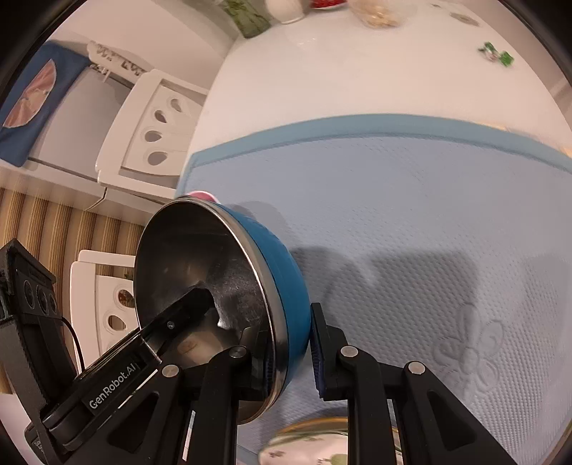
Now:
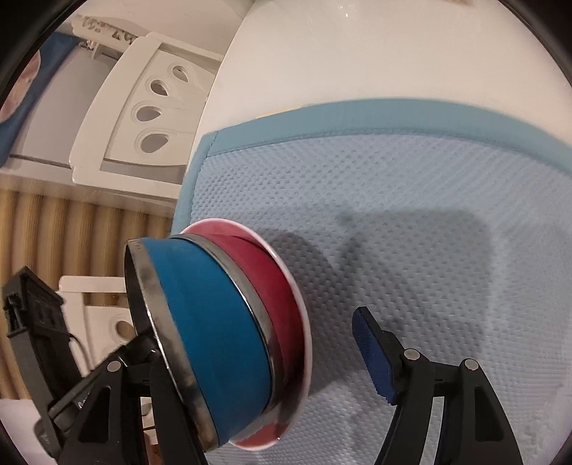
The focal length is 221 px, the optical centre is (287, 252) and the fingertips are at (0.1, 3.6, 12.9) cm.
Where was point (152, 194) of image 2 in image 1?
[155, 194]
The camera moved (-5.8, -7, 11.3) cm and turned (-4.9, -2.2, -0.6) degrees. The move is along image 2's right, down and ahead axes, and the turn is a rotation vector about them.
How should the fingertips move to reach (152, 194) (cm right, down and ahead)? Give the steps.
In image 1: (155, 194)
Lens distortion: too large to triangulate
Depth: about 26.9 cm
Right of the camera: about -19.4 cm
Down from the camera: about -8.4 cm
From the fingertips = (right, down, depth) - fingertips = (-19.4, -8.4, 26.9) - (0.1, 3.6, 12.9) = (-19.5, -12.0, 14.0) cm
Would the fingertips close on that exact spot? no
